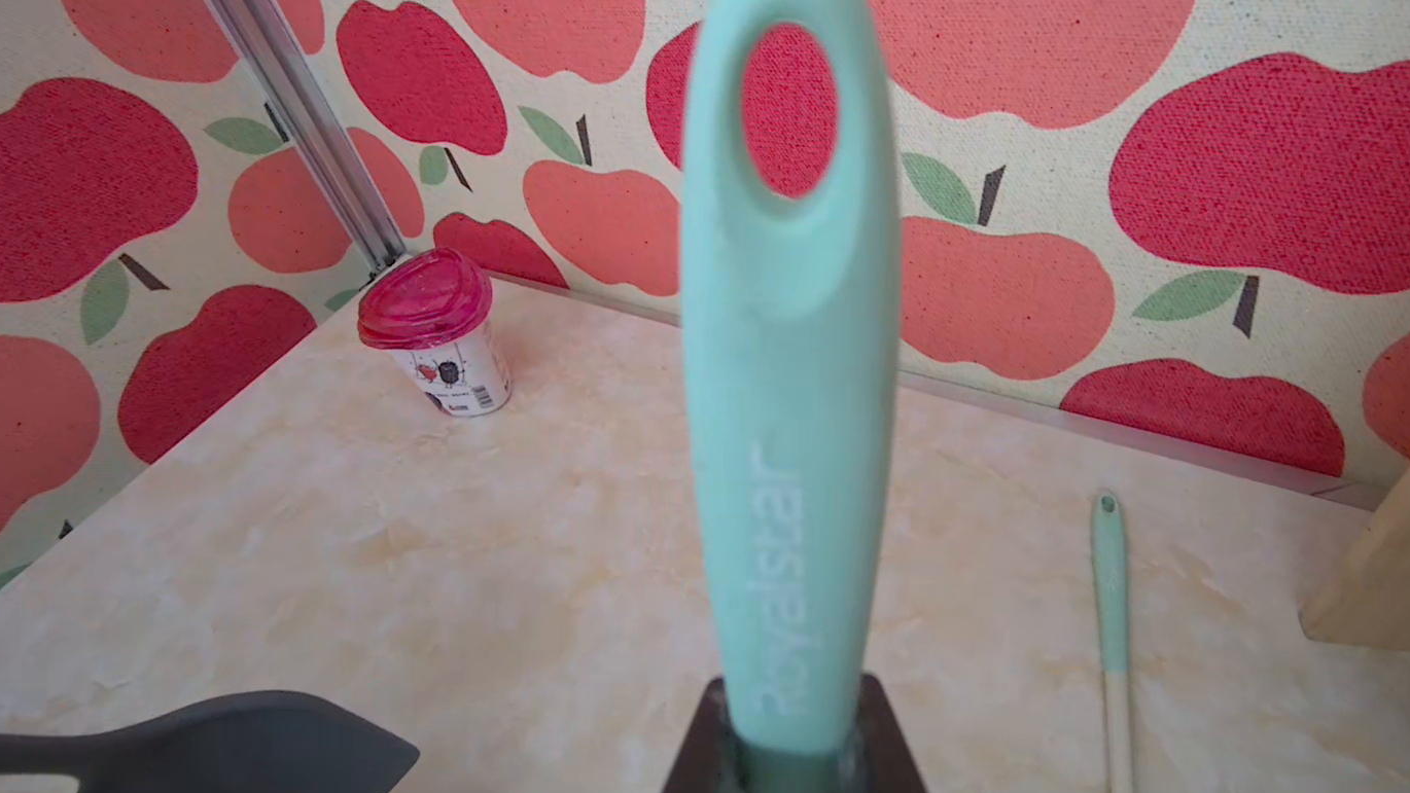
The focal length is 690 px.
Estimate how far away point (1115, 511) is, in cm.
45.4
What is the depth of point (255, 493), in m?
0.551
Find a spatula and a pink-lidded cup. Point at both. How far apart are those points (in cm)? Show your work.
Spatula: pixel (226, 789), depth ≈ 24.8 cm
Pink-lidded cup: pixel (425, 309), depth ≈ 51.5 cm
Offset across the image ≈ 18.0 cm
Depth offset = 51.5 − 24.8 = 26.7 cm
Straight-line distance = √(offset across the image² + depth offset²) = √(18.0² + 26.7²) = 32.2 cm
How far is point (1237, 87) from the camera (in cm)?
37.7
